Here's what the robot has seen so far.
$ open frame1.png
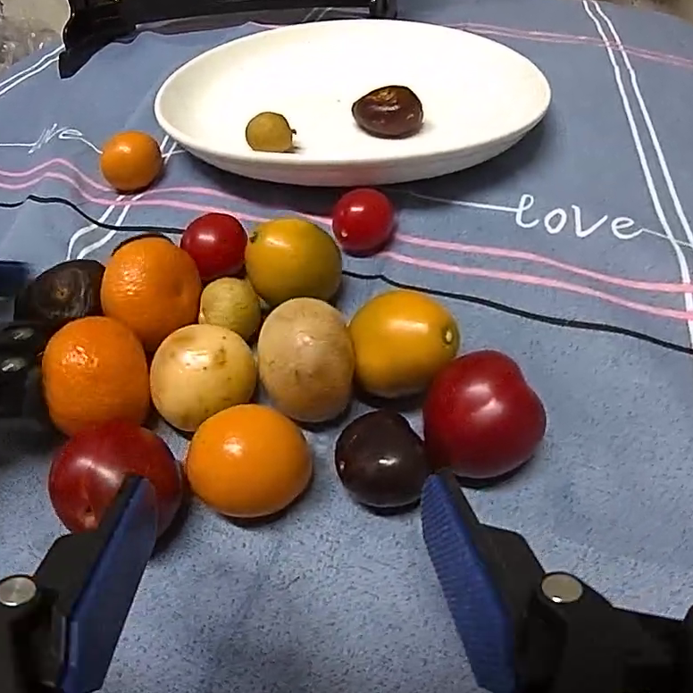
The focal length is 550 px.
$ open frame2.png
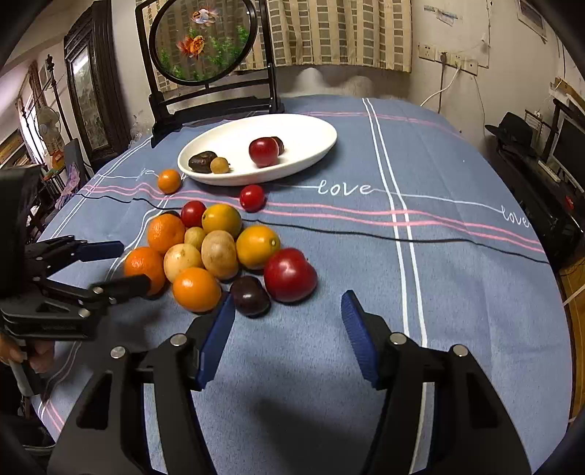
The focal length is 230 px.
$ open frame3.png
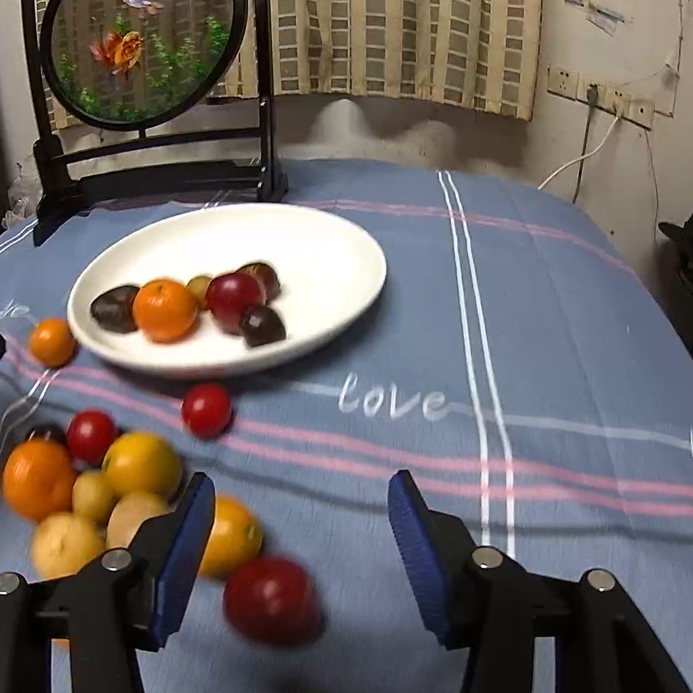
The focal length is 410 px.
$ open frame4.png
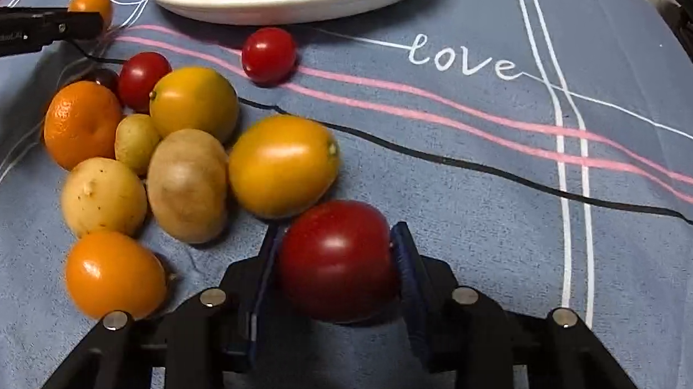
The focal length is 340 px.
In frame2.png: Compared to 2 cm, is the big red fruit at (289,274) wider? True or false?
True.
